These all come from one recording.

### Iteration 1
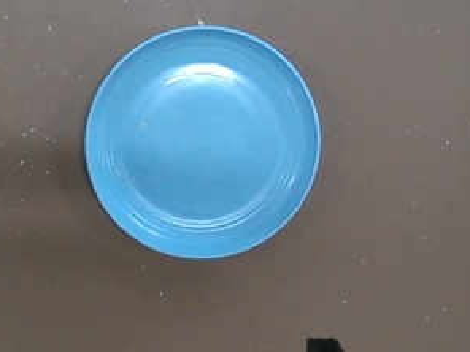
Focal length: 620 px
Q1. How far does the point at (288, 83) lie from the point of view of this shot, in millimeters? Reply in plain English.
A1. Relative to the camera, the point at (288, 83) sits at a depth of 527 millimetres.

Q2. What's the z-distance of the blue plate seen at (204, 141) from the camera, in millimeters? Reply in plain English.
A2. In this image, the depth of the blue plate seen at (204, 141) is roughly 536 millimetres.

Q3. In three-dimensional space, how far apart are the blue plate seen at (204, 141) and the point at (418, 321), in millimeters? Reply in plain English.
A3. The actual distance between the blue plate seen at (204, 141) and the point at (418, 321) is close to 273 millimetres.


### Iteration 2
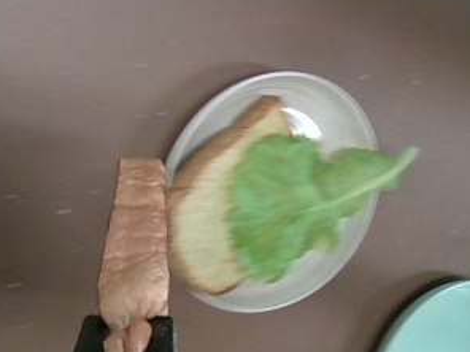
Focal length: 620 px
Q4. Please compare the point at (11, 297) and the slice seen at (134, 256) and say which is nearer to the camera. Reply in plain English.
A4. Between the point at (11, 297) and the slice seen at (134, 256), the one more in the foreground is the slice seen at (134, 256).

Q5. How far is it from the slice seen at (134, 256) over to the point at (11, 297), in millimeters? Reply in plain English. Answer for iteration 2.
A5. The slice seen at (134, 256) and the point at (11, 297) sit about 310 millimetres from each other.

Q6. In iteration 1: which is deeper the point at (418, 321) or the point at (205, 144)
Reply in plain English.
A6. Of the point at (418, 321) and the point at (205, 144), the more distant from the viewpoint is the point at (418, 321).

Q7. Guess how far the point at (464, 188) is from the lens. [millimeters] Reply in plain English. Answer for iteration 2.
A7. The point at (464, 188) is at a depth of 647 millimetres.

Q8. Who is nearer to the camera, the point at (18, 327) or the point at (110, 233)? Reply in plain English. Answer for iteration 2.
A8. In the depth comparison of the point at (18, 327) and the point at (110, 233), the closer one is the point at (110, 233).

